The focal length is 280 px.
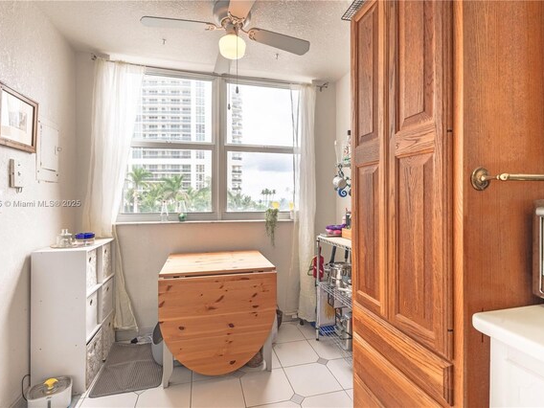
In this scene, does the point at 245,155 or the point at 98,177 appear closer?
the point at 98,177

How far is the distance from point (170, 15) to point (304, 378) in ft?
8.86

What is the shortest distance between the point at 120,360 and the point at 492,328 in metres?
2.45

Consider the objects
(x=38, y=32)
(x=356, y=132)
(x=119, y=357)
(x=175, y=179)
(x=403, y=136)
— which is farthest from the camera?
(x=175, y=179)

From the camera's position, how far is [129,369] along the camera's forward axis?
2.05m

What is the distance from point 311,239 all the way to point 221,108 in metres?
1.61

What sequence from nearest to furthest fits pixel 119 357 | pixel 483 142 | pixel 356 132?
pixel 483 142
pixel 356 132
pixel 119 357

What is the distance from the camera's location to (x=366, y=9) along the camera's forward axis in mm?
1180

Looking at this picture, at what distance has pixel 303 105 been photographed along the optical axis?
9.31ft

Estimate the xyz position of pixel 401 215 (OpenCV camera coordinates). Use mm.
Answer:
(449, 42, 973)

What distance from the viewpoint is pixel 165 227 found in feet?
8.37

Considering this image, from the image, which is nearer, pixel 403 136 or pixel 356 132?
pixel 403 136

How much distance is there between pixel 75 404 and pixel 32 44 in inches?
90.6

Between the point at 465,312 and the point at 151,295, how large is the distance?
2452mm

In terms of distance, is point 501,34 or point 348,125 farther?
point 348,125

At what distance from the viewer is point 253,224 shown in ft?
9.06

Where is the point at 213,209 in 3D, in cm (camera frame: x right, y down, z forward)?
(-59, 5, 277)

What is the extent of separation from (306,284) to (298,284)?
5.1 inches

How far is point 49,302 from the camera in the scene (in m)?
1.74

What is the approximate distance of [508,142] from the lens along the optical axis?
808 mm

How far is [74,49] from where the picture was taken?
2.31 metres

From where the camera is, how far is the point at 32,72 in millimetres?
1756

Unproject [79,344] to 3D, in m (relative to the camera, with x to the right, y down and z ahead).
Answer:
(-1.26, 0.91, 1.77)
